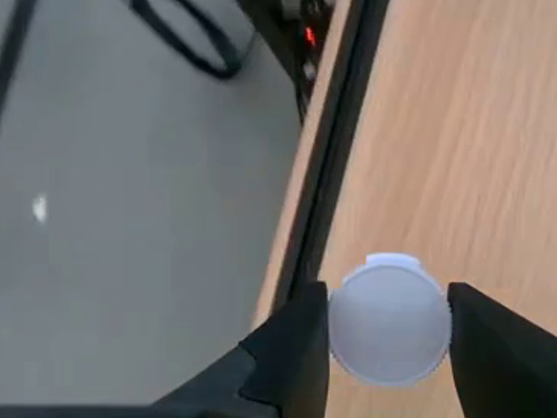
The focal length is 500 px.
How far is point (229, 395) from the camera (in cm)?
6.1
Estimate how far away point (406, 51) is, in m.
0.19
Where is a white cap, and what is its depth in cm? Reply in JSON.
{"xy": [388, 305], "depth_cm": 10.3}
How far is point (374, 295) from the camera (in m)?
0.10
